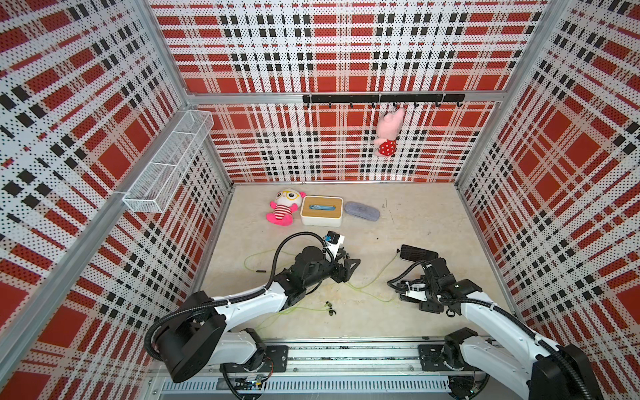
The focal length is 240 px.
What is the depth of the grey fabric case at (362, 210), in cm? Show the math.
Physical size: about 16.3 cm
Edges: (344, 206), (379, 215)
Size in the image = sqrt((379 - 344)^2 + (215 - 206)^2) = 36 px
Depth = focal length * physical size / size in the image = 240 * 16.3 / 36 = 108.7 cm
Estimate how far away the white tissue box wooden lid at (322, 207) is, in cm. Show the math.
Physical size: about 18.6 cm
Edges: (300, 207), (343, 207)
Size in the image = 343 - 300 = 43 px
Depth = focal length * physical size / size in the image = 240 * 18.6 / 43 = 103.8 cm
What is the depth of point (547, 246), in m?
0.766
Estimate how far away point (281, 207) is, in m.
1.064
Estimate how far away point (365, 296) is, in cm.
88.6
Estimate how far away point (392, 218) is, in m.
1.094
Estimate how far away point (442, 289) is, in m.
0.636
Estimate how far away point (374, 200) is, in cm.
116.6
